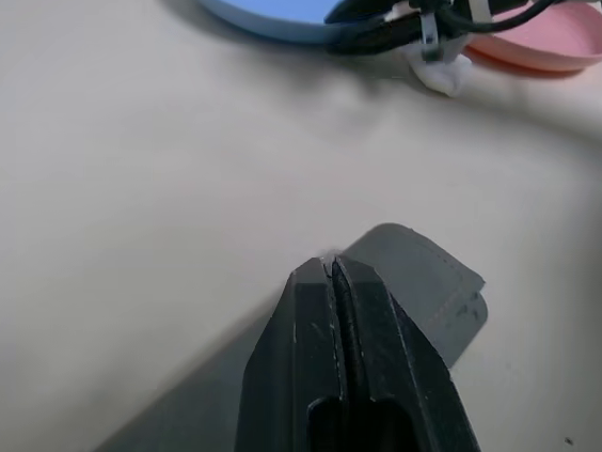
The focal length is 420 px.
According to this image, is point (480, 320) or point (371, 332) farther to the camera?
point (480, 320)

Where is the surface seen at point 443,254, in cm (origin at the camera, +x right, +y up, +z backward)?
(6.2, -1.3, -18.5)

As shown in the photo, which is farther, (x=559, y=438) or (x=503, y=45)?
(x=503, y=45)

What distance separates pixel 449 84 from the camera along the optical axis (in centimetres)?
31.3

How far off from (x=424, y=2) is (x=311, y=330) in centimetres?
27.5

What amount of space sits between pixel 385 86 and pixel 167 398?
25.5cm

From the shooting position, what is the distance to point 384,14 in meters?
0.32

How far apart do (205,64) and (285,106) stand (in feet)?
0.22

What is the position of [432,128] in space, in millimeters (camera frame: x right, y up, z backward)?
(88, 65, -285)

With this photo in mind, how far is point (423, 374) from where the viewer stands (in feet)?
0.21

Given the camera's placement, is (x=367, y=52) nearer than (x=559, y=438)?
No

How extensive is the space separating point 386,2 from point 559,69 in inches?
6.79

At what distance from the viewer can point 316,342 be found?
6.6 cm

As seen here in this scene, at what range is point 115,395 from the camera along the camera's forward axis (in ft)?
0.48

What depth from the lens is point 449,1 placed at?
268 millimetres

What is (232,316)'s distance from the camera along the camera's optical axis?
0.569 ft

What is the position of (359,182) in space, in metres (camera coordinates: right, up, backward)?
(0.033, 0.025, -0.240)

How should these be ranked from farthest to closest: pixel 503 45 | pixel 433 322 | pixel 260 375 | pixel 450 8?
1. pixel 503 45
2. pixel 450 8
3. pixel 433 322
4. pixel 260 375

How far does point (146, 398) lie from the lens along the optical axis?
14.7 centimetres

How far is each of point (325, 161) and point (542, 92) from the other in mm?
214

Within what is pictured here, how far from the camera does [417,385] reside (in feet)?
0.20

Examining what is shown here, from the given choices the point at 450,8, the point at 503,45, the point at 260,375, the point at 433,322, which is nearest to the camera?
the point at 260,375

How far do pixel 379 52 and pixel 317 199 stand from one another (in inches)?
6.39
